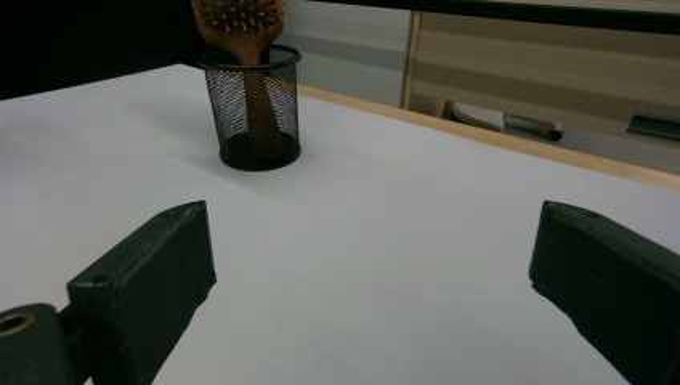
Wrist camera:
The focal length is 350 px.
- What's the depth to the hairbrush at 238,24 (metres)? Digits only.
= 0.314
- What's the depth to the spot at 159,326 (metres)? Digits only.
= 0.066
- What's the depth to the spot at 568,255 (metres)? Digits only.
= 0.079
